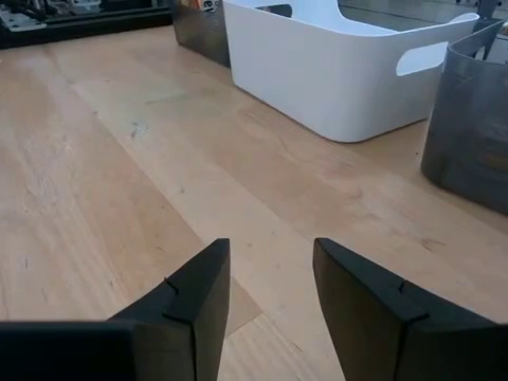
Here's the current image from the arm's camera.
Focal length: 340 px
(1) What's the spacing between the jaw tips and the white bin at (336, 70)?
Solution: 7.1 inches
